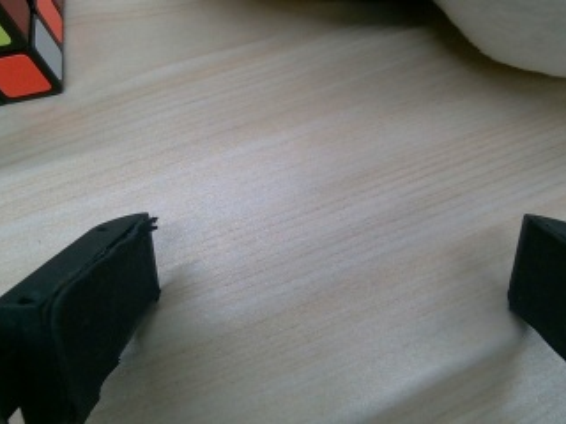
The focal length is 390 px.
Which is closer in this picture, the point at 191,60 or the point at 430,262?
the point at 430,262

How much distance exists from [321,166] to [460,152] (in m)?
0.044

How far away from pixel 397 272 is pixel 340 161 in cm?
3.8

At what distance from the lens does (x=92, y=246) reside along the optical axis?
0.239 ft

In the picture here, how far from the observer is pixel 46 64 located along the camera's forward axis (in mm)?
123

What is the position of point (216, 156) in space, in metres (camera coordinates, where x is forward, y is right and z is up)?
(0.120, -0.020, 0.017)

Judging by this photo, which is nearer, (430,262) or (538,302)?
(538,302)

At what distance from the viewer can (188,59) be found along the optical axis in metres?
0.139

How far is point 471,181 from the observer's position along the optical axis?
11.3cm

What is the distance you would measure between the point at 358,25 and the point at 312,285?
4.03 inches

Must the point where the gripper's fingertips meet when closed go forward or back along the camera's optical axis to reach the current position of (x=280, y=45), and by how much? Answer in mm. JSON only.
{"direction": "forward", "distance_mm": 28}

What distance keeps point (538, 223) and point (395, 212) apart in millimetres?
38

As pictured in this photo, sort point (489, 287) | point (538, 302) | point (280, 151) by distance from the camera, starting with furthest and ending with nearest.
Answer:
1. point (280, 151)
2. point (489, 287)
3. point (538, 302)

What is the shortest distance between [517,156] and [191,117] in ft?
0.343

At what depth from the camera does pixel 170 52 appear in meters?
0.141

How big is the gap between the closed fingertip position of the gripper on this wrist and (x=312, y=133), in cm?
3.5

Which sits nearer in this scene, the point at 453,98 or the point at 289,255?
the point at 289,255

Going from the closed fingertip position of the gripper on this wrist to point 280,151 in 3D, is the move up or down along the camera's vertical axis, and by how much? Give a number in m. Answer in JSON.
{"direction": "up", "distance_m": 0.027}

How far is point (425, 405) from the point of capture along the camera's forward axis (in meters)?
0.088

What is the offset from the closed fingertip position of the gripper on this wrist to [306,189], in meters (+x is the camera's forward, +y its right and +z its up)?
(0.001, -0.008, 0.014)

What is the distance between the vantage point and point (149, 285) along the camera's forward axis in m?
0.086

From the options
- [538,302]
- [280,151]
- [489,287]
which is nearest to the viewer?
[538,302]

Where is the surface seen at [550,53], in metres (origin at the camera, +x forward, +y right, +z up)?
(0.103, 0.075, 0.044)

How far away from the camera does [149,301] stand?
3.50 inches

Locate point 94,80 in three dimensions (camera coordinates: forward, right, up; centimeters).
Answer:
(13.6, -6.5, 4.6)

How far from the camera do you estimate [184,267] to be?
10.5cm

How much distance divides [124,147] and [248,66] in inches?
2.00
